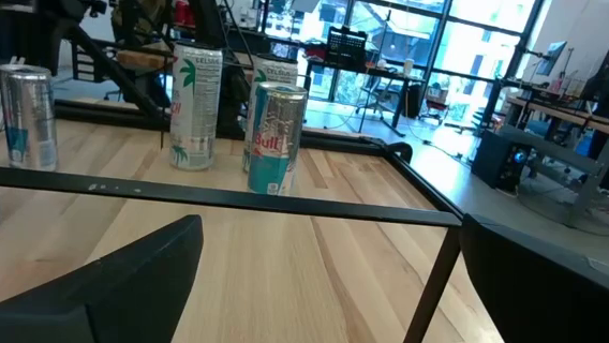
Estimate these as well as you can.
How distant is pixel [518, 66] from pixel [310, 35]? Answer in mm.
2405 millimetres
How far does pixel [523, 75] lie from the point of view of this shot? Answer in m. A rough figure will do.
3.64 metres
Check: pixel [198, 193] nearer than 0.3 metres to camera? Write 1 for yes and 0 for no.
1
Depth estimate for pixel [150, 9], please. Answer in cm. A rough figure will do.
206 centimetres
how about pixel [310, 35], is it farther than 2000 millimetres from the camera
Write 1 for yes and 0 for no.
1
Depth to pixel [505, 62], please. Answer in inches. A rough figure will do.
163 inches
